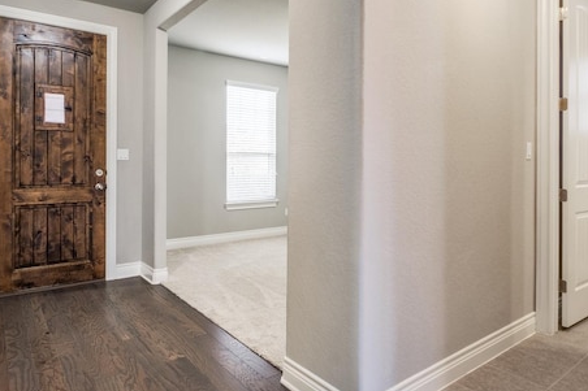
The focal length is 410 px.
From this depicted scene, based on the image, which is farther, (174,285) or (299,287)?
(174,285)

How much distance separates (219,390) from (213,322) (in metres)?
0.83

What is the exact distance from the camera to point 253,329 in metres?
2.73

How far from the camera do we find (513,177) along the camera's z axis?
8.13 ft

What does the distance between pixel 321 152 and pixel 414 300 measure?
31.3 inches

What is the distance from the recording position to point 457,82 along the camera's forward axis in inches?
80.7

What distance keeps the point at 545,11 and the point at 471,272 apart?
5.78 feet

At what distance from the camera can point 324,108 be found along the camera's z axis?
1.77 meters

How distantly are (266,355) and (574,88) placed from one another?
8.45ft

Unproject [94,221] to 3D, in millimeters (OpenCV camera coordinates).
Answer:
(-1802, 229, 3638)

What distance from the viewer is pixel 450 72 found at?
2008 millimetres

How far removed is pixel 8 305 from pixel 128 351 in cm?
138

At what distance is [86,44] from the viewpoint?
348 cm

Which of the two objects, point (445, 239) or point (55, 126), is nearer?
point (445, 239)

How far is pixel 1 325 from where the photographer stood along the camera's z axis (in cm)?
271

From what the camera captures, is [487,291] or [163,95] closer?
[487,291]

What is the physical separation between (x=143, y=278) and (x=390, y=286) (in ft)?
8.99

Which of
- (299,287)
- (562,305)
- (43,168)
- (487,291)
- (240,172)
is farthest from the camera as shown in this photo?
(240,172)

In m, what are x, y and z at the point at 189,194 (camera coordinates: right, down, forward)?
(-1.35, -0.03, 5.21)

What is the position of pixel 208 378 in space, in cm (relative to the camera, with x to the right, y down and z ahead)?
(-43, 92, 212)

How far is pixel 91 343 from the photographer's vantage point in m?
2.47

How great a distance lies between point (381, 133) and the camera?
1.69m

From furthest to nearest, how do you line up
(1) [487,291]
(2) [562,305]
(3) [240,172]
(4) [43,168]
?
(3) [240,172], (4) [43,168], (2) [562,305], (1) [487,291]
